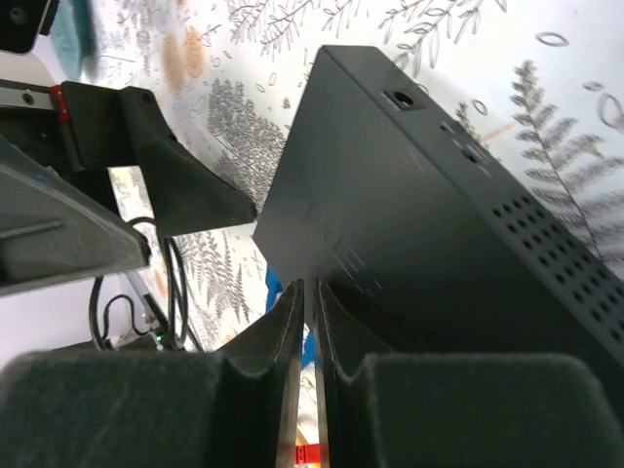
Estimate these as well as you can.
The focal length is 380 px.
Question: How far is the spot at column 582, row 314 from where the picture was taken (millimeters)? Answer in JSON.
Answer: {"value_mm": 79}

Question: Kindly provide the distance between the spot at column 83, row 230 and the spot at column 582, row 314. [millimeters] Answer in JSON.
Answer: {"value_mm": 160}

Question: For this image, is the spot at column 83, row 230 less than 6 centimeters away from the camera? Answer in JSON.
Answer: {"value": false}

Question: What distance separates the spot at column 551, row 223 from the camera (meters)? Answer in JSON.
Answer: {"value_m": 0.098}

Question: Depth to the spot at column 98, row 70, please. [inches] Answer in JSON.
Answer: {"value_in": 17.9}

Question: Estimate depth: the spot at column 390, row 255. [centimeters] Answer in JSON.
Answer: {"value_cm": 11.6}

